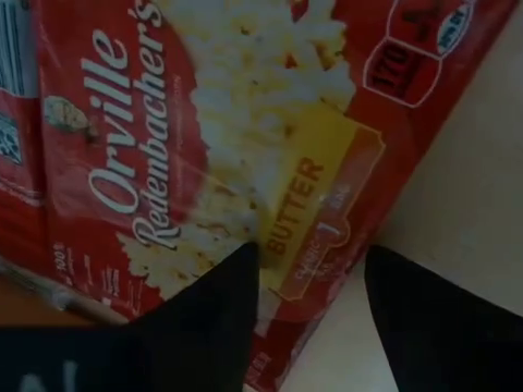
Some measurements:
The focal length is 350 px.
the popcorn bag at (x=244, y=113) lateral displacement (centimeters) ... 2.0 left
